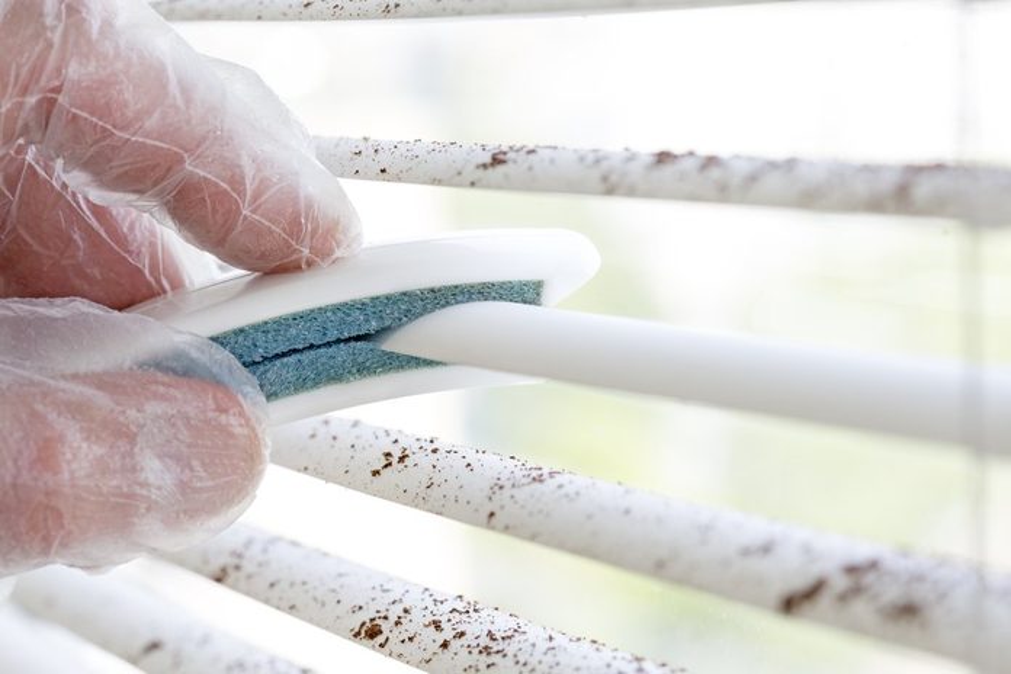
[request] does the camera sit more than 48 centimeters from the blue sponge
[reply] no
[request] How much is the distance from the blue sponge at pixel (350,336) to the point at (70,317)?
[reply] 4.2 centimeters
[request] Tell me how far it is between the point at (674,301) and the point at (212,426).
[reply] 11.0 centimeters
